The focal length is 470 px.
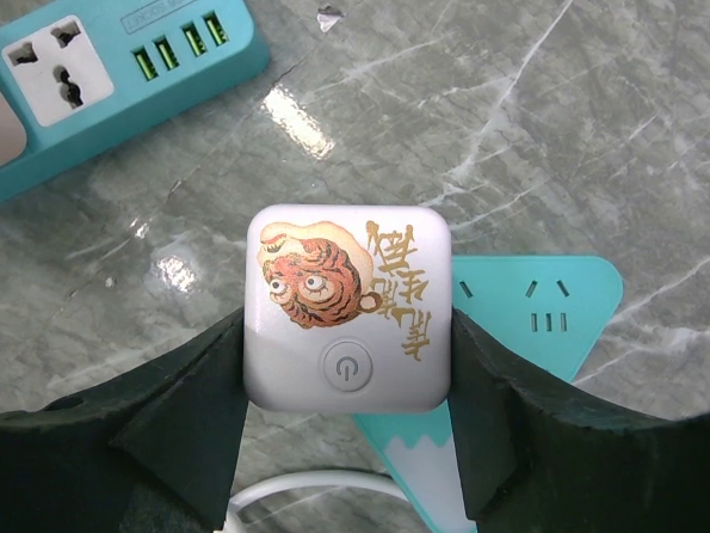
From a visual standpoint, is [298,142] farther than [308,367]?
Yes

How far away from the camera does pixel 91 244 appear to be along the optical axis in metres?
0.223

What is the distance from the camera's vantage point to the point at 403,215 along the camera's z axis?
12.5 cm

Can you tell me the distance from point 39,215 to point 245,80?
0.115 metres

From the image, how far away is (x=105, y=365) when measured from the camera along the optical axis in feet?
0.751

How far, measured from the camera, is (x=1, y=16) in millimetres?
211

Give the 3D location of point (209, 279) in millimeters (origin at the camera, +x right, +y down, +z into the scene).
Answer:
(-69, 6, 225)

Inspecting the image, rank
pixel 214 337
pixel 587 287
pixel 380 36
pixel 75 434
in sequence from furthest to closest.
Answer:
pixel 380 36 → pixel 587 287 → pixel 214 337 → pixel 75 434

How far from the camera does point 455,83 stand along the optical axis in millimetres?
218

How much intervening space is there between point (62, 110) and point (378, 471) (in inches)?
8.48

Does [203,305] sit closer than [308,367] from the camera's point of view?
No

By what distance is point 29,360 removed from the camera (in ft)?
0.748

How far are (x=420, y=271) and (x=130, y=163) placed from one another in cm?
16.2

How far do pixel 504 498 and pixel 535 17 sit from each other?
0.704 feet

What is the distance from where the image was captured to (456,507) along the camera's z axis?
18.7 cm

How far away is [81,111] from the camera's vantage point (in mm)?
187

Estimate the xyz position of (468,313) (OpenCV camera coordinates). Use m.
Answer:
(0.046, 0.019, 0.188)

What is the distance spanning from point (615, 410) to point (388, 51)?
7.48 inches

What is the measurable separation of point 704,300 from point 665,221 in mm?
46

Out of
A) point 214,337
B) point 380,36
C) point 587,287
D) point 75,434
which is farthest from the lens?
point 380,36

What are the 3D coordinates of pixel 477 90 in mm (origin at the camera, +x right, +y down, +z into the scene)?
(58, -83, 218)

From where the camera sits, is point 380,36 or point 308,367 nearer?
point 308,367

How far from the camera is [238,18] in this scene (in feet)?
0.604
